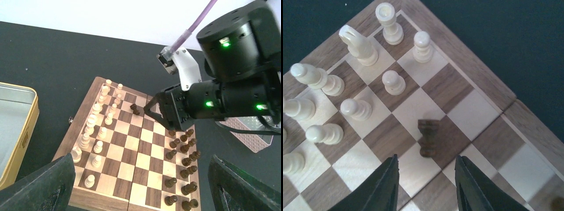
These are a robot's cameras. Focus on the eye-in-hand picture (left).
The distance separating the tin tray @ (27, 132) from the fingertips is 0.285 metres.
